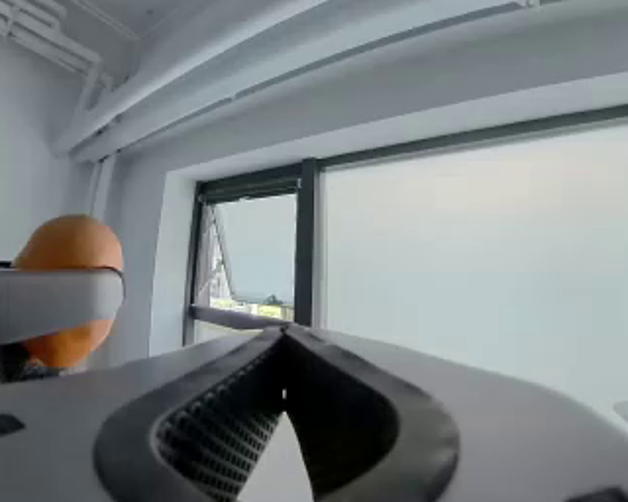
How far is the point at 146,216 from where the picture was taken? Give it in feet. 5.7 feet
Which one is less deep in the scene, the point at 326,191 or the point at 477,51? the point at 477,51
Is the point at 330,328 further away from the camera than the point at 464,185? yep
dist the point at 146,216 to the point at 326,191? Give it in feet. 3.9 feet
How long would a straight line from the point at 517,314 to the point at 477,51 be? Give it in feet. 3.3 feet
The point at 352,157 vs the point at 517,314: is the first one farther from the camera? yep
